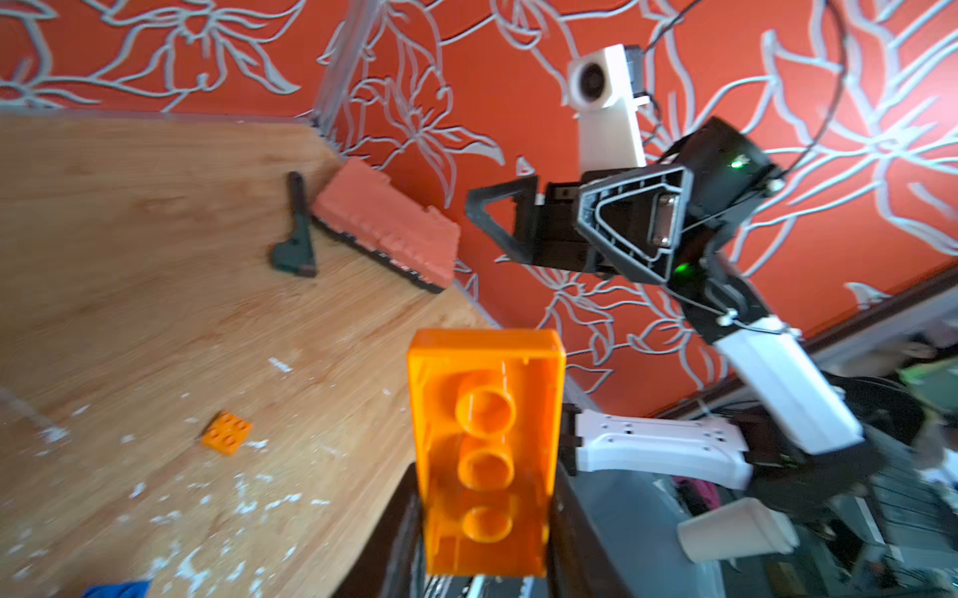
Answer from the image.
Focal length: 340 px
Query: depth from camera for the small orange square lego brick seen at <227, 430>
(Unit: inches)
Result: approx. 13.6 in
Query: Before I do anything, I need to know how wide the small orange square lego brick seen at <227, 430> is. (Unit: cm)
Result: approx. 3.5 cm
